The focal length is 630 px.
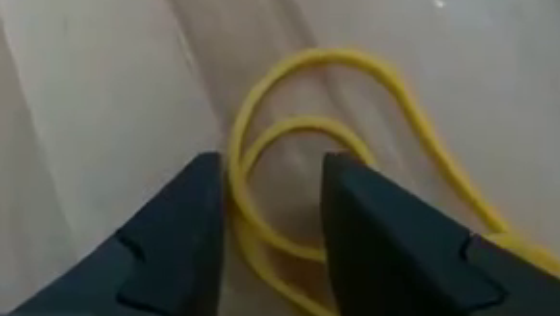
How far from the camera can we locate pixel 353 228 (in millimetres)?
89

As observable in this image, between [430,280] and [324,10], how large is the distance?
3.57 inches

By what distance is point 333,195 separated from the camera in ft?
0.319

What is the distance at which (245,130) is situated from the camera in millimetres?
134

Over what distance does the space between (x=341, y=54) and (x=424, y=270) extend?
79mm

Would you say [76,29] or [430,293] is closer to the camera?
[430,293]

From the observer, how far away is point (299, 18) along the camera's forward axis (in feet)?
0.470

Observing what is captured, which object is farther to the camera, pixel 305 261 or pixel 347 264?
pixel 305 261

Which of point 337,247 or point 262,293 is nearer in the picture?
point 337,247

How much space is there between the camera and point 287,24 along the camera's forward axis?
0.143 metres

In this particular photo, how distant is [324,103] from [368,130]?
0.44 inches

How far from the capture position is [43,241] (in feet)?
0.405

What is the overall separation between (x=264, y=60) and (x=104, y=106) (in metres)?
0.037

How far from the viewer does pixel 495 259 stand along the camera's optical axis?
0.072 meters

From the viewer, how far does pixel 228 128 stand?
0.134 meters

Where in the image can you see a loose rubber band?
(360, 145)

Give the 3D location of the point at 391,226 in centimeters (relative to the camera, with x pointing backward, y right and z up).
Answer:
(-7.9, 1.3, -0.8)

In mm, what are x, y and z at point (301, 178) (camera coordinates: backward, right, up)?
(-134, 4, -4)
